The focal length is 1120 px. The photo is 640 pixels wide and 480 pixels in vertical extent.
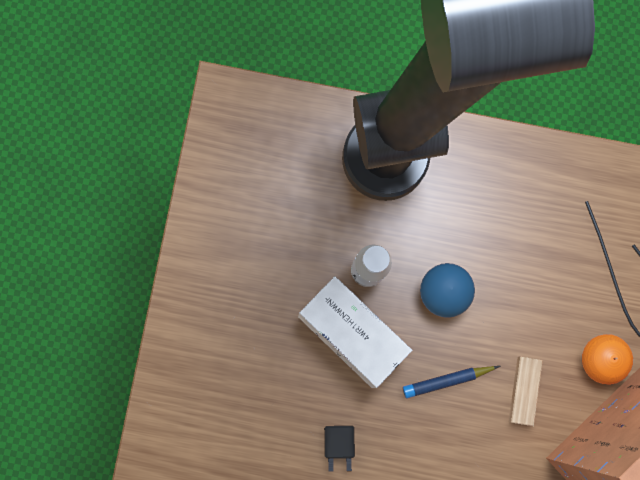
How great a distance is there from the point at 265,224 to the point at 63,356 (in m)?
0.85

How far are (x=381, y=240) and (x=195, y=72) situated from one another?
907 millimetres

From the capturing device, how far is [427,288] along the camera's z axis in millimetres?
1348

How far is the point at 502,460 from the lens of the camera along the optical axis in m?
1.38

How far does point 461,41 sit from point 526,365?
0.77 metres

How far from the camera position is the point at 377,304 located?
54.97 inches

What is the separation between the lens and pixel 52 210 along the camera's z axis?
84.37 inches

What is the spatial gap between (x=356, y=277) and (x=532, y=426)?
0.29 metres

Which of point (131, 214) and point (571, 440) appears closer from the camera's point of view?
point (571, 440)

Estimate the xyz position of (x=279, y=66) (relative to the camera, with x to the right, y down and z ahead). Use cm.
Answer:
(-8.0, -34.1, 219.6)

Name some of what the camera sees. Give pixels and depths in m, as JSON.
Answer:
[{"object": "ball", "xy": [447, 290], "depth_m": 1.335}, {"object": "bottle", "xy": [371, 265], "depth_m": 1.276}]

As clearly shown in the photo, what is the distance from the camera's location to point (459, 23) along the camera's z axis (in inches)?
26.36

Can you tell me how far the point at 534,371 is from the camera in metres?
1.37

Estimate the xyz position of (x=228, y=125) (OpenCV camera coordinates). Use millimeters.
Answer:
(-116, -146, 1419)

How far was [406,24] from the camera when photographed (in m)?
2.22

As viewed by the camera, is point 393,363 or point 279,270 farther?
point 279,270

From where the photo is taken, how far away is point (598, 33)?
2228 millimetres

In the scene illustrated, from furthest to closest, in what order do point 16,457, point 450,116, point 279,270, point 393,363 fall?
point 16,457 → point 279,270 → point 393,363 → point 450,116
